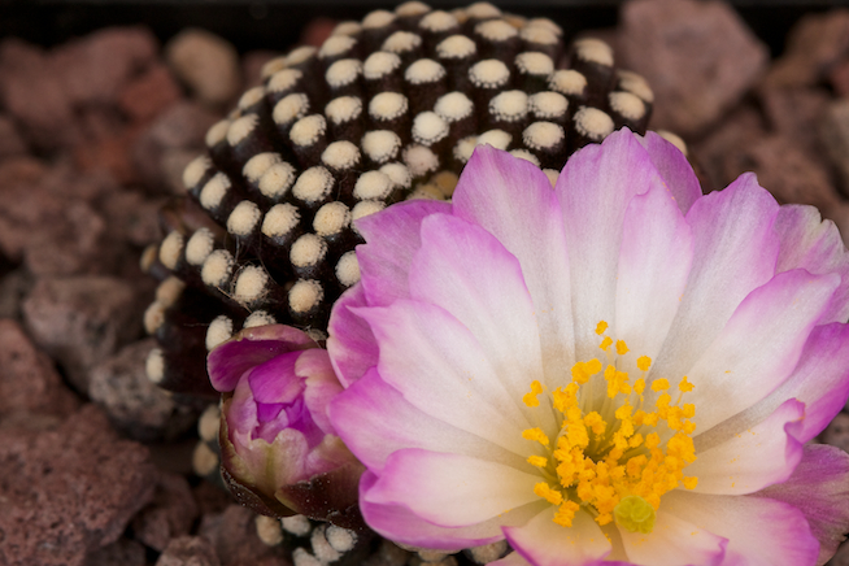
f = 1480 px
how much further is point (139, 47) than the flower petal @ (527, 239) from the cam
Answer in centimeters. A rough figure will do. 5 centimeters
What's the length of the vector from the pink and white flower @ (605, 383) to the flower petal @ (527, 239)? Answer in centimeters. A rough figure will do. 1 centimeter
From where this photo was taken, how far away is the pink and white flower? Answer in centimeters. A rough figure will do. 9 centimeters
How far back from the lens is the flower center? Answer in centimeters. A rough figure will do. 9 centimeters
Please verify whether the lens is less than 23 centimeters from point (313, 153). Yes
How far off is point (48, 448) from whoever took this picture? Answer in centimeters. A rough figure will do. 10 centimeters
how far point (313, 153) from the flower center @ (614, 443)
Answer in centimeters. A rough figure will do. 3 centimeters
